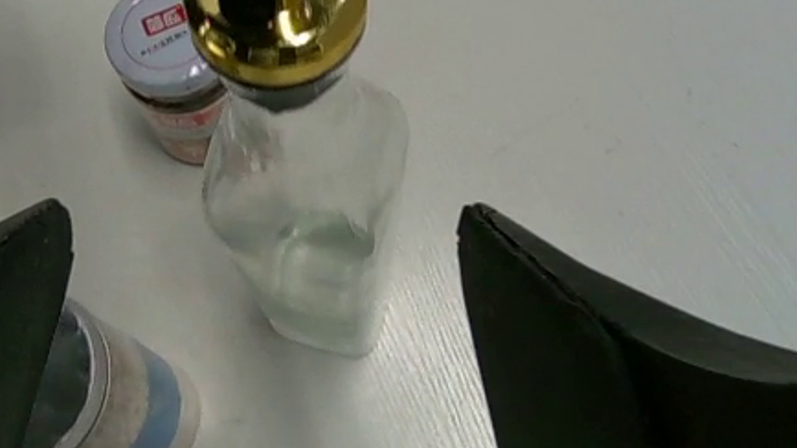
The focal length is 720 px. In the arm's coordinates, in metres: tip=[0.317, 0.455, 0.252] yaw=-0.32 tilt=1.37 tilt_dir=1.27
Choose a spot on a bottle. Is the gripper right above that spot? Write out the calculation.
Bottle: at (303, 193)
Going straight down, the gripper lands at: (319, 391)
Error right in the picture ≈ 0.006 m (as if seen from straight overhead; perspective puts the point's pixel left of the landing spot)
Error up in the picture ≈ 0.021 m
Picture right, in the arm's axes = (cos(yaw), sin(yaw)) = (cos(-0.32), sin(-0.32)) = (0.949, -0.315)
Picture up, in the arm's axes = (-sin(yaw), cos(yaw)) = (0.315, 0.949)
Move = error right × picture right + error up × picture up = 0.006 × (0.949, -0.315) + 0.021 × (0.315, 0.949) = (0.012, 0.018) m
New position = tip + move = (0.317, 0.455) + (0.012, 0.018) = (0.329, 0.473) m
Distance to move = √(0.012² + 0.018²) = 0.022 m
Lined up (within 0.02 m)? 0.022 ≥ 0.02, so no
